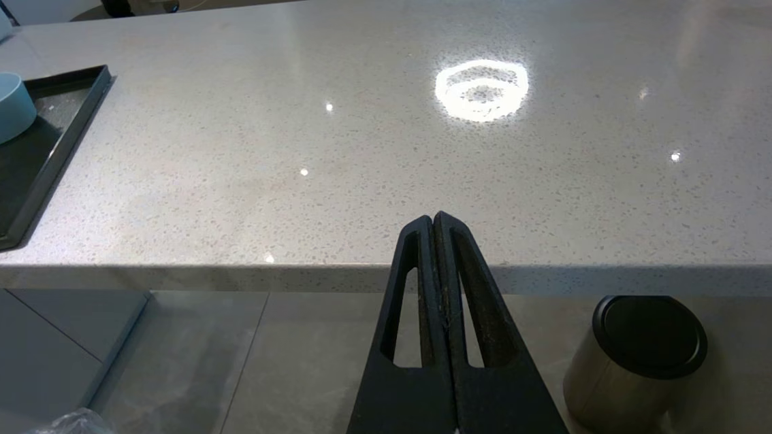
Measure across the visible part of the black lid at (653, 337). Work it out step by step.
Physical span ≈ 19.8 cm
Endpoints: (596, 337), (705, 337)
Apparent span = 705 − 596 = 109 px
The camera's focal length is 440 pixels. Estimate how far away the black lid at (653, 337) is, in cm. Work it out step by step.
Distance from the camera = focal length × physical span / apparent span = 440 × 19.8 / 109 = 79.9 cm
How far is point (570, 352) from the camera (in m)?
1.118
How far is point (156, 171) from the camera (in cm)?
45.6
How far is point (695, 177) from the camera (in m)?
0.363
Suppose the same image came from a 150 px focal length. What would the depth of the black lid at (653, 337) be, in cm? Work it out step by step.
Distance from the camera = focal length × physical span / apparent span = 150 × 19.8 / 109 = 27.2 cm
